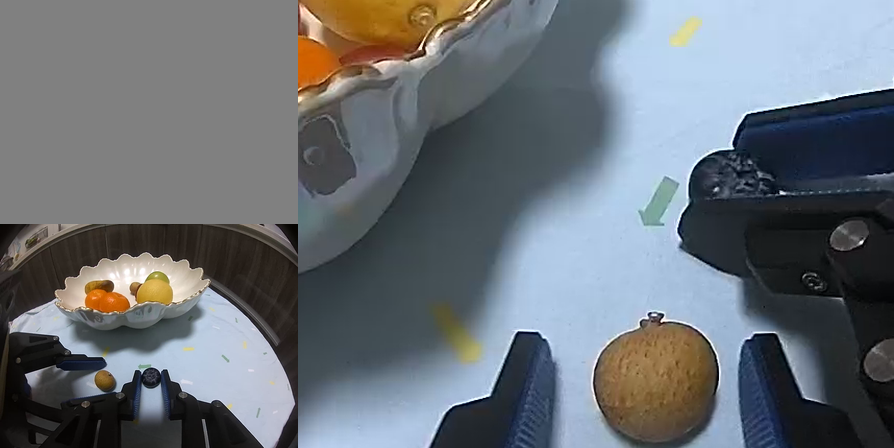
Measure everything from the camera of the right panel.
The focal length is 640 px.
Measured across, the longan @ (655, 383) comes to 2.4 cm.
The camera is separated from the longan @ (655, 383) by 10.8 cm.
